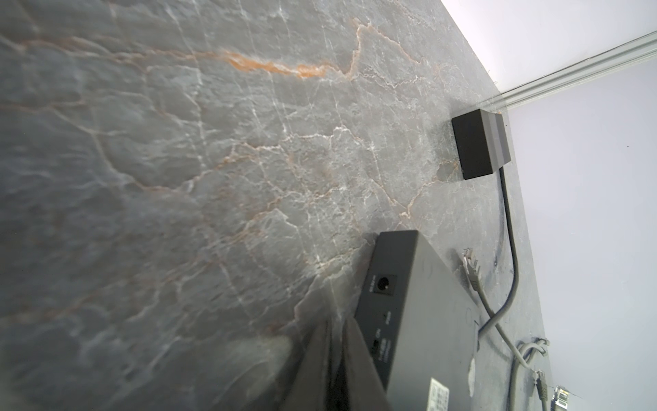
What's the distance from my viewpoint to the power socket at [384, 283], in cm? I'd estimate 11.7 cm.
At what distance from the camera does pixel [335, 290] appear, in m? 0.109 m.
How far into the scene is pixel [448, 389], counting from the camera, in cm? That's 11.8 cm.
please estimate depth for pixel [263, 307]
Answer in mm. Pixel [263, 307] sits about 84 mm away.
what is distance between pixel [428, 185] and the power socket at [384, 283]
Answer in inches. About 4.2 in apart.
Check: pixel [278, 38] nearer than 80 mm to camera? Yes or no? No
